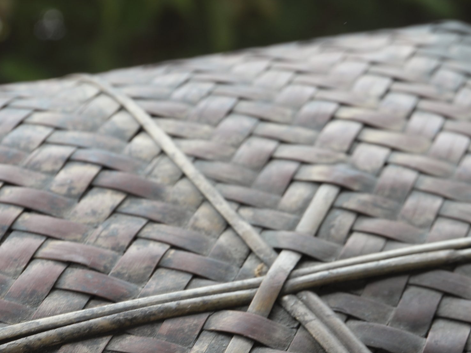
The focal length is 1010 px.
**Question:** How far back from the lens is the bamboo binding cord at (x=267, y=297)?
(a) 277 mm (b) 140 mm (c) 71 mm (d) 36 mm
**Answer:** (a) 277 mm

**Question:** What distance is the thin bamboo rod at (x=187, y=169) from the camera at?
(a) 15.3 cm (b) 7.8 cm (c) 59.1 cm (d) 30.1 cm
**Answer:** (d) 30.1 cm

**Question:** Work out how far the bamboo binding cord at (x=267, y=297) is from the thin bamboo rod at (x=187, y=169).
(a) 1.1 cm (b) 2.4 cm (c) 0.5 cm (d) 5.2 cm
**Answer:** (d) 5.2 cm

